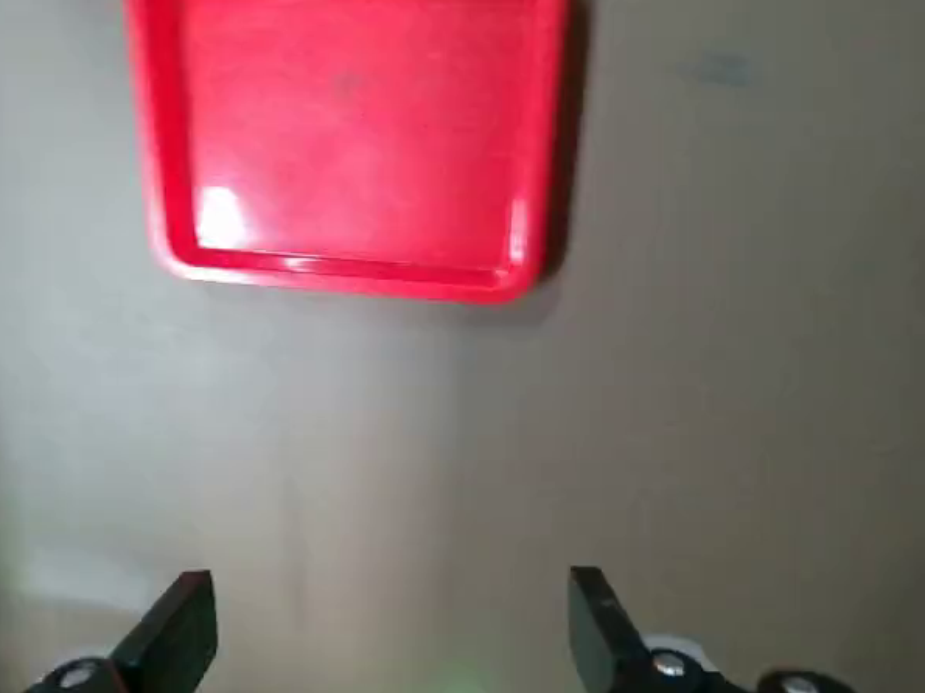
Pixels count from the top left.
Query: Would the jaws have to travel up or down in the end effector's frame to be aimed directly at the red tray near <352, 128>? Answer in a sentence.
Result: Move up.
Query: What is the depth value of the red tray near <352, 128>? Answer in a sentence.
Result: It's 484 millimetres away.
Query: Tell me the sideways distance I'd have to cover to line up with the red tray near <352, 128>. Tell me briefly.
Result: Looks like 55 millimetres left.
